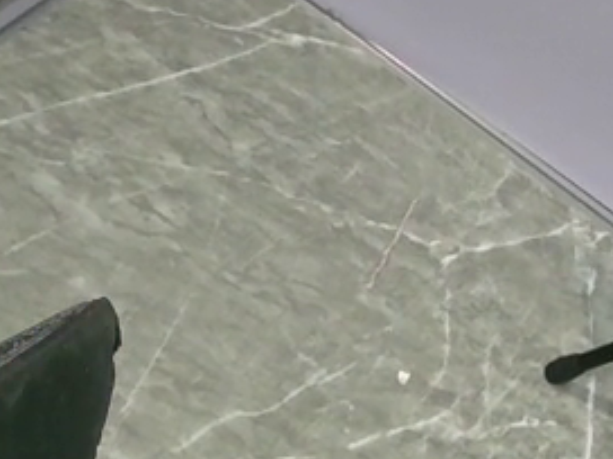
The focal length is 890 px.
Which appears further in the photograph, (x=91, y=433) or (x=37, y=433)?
(x=91, y=433)

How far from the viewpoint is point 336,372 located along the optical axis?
1.767 feet

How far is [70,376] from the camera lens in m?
0.134

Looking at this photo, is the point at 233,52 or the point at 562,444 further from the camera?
the point at 233,52

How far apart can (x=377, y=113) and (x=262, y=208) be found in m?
0.163

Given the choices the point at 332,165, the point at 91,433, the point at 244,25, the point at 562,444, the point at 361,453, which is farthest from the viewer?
the point at 244,25

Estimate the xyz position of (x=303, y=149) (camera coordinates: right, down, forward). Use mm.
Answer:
(-1, -57, 638)

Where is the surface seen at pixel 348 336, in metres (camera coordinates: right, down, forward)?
(0.027, 0.068, 0.560)

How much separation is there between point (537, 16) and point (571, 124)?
104 mm

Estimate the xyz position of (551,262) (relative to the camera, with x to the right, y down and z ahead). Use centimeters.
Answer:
(19.7, 2.6, 69.6)

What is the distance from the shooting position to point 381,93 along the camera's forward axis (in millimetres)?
719

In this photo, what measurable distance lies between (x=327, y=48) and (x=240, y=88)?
11.2 cm

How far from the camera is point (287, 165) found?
0.622 m

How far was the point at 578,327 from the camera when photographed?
0.664 metres

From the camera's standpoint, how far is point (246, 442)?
0.485 meters

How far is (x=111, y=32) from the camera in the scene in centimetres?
62.0

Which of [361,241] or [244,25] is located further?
[244,25]

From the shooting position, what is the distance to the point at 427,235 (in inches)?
25.46

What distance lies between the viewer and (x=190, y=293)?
0.525 metres

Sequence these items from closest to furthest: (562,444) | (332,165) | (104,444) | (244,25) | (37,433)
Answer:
(37,433)
(104,444)
(562,444)
(332,165)
(244,25)

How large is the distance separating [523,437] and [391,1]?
376 mm

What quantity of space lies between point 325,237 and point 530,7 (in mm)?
267

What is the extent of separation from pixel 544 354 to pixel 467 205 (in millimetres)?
132
